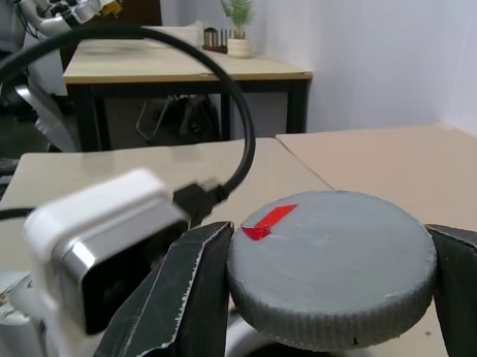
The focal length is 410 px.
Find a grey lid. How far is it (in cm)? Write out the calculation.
Pixel: (338, 277)
Edge pixels: (228, 270), (434, 270)
Span in pixels = 434 - 228 = 206 px
Physical span: about 4.4 cm
Depth = focal length * physical span / span in pixels = 410 * 4.4 / 206 = 8.8 cm
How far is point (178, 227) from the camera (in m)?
0.134
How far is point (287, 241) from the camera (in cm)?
9.6
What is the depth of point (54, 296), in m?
0.124
